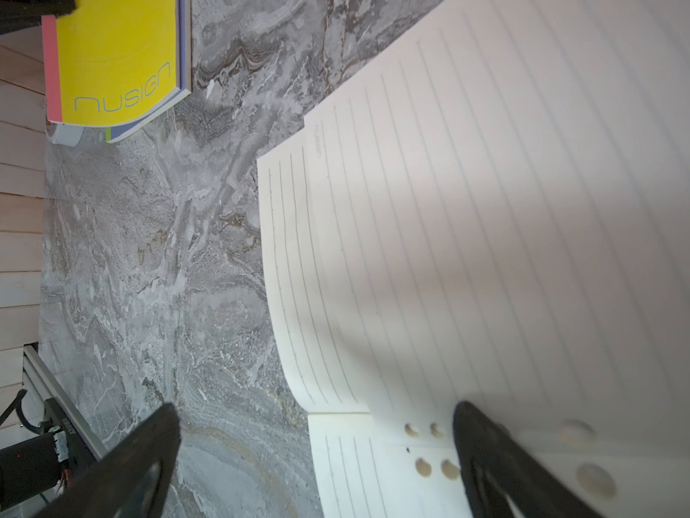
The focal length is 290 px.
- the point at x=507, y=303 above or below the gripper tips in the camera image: Above
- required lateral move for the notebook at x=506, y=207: Right
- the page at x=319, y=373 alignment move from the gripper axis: Left 0.1 centimeters / down 2.9 centimeters
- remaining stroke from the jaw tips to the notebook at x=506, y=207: 2.9 centimeters
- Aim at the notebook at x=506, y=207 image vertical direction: Up
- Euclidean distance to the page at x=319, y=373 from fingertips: 5.4 centimeters
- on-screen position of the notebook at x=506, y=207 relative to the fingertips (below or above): Above
